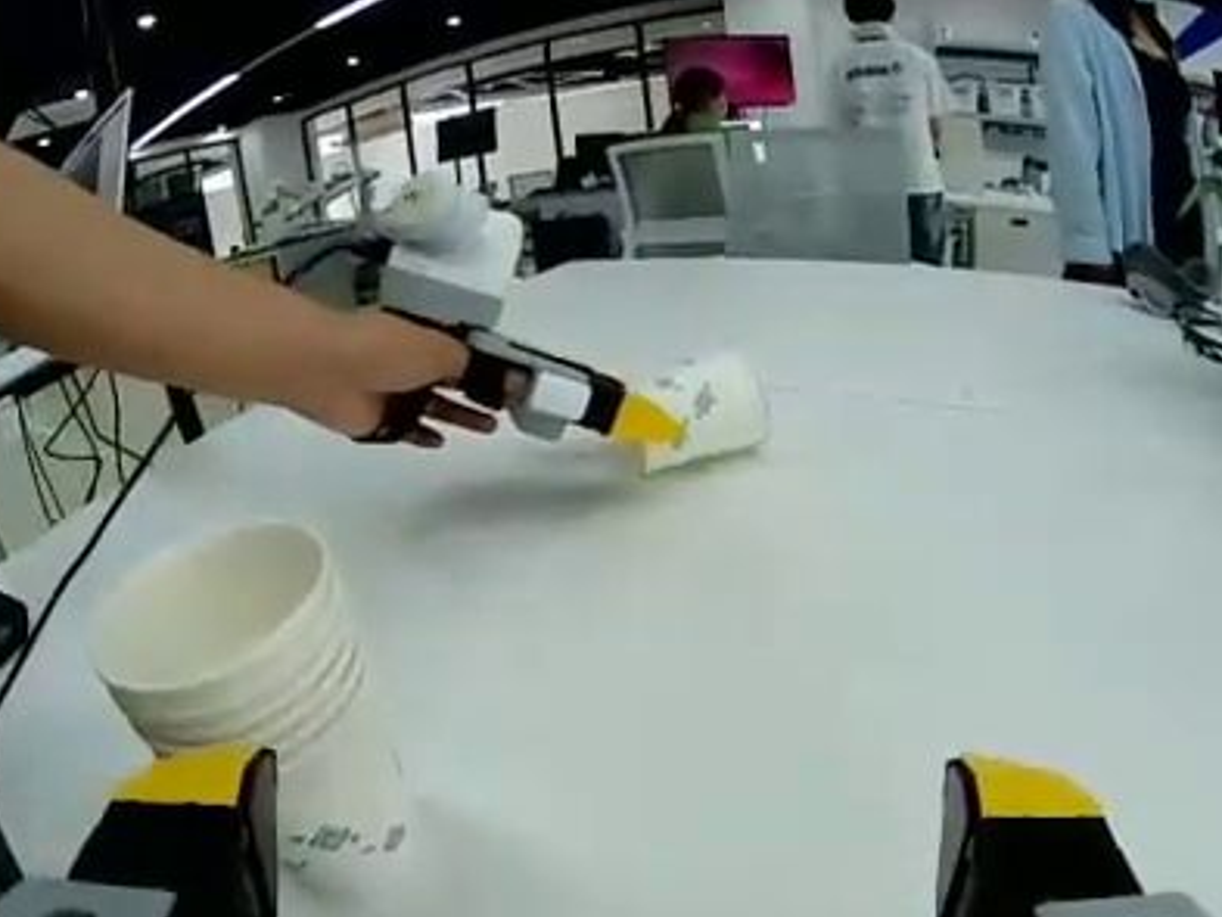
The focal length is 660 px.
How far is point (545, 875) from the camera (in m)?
0.180
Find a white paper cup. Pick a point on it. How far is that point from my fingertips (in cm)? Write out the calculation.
Where the fingertips would meet: pixel (660, 720), depth ~ 12.8 cm
White paper cup: pixel (713, 393), depth ~ 39.6 cm
Forward = object depth - fingertip depth = 39.6 - 12.8 = 26.8 cm
Right of the fingertips ~ 5.5 cm
Down from the fingertips ~ -9.2 cm
Straight-line distance = sqrt(forward**2 + right**2 + down**2) = sqrt(26.8**2 + 5.5**2 + (-9.2)**2) = 28.9 cm
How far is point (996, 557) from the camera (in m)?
0.293
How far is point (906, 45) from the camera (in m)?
1.834
